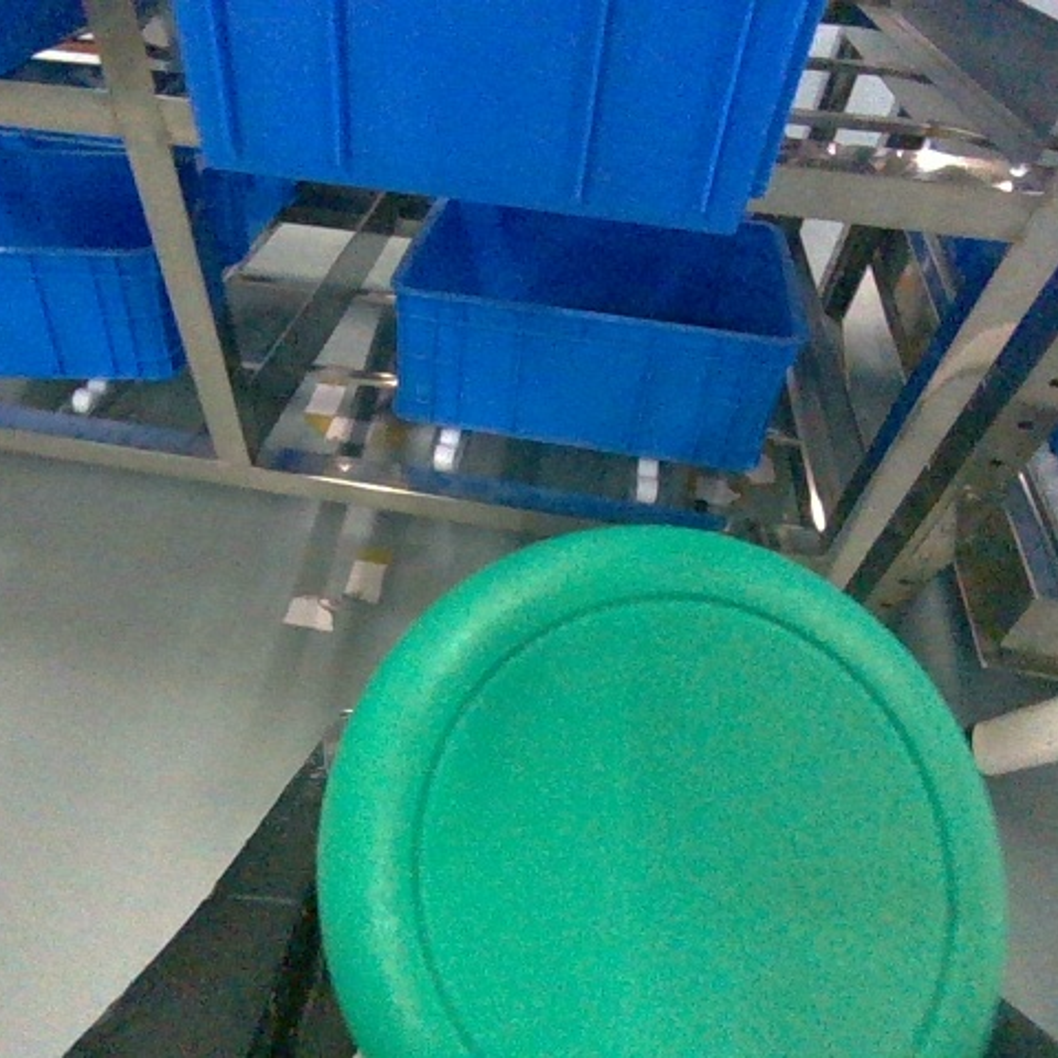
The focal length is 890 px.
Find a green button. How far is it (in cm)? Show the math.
Position in the image: (671, 836)
Edge pixels: (325, 792), (986, 792)
Apparent size = 986 - 325 = 661 px
True size ~ 5.0 cm
Depth = focal length * true size / apparent size = 890 * 5.0 / 661 = 6.7 cm
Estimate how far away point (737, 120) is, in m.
0.451
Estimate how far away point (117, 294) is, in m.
0.989
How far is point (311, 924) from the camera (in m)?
0.069
